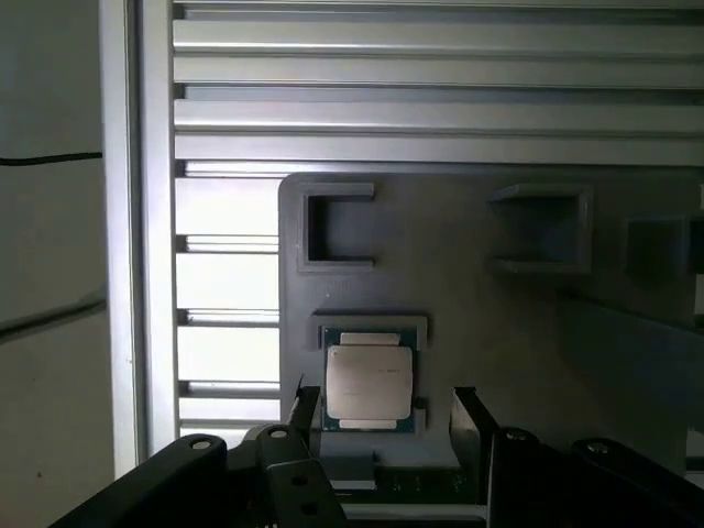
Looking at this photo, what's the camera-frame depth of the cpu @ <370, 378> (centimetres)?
Roughly 21.3 centimetres.
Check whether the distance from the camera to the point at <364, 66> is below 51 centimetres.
Yes.
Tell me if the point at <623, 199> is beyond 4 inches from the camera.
Yes.
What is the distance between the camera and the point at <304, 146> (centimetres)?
Roughly 22.6 centimetres.
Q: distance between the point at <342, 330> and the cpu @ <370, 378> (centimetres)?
Roughly 2.7 centimetres.
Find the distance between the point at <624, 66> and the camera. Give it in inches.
Roughly 8.7 inches.
